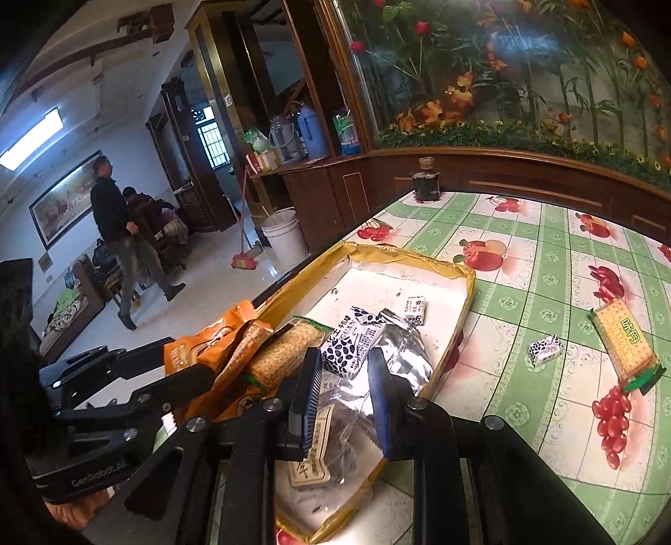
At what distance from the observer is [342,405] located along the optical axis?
0.18 metres

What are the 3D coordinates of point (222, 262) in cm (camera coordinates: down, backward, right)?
(-28.0, -250.1, -126.1)

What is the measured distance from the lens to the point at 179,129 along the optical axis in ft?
8.07

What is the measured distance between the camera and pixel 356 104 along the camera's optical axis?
1.11 meters

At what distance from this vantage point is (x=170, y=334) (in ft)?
5.65

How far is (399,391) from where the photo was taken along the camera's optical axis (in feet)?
0.29

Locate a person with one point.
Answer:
[120, 239]

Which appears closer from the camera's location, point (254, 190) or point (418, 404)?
point (418, 404)

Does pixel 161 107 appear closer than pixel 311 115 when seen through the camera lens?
No

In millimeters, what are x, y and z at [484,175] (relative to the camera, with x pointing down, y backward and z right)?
(-514, -962, 644)

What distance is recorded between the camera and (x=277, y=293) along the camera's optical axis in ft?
0.97

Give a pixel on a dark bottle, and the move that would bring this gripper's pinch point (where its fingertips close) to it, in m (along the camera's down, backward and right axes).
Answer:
(426, 180), offset (-0.264, -0.361, 0.175)

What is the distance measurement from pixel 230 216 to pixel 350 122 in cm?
279.0

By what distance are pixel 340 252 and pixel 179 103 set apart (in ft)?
12.55

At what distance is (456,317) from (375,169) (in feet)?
4.18

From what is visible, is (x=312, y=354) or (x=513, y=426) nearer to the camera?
(x=312, y=354)

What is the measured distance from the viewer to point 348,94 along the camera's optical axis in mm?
1094

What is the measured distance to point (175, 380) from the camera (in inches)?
4.39

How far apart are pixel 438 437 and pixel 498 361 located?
18.6 cm
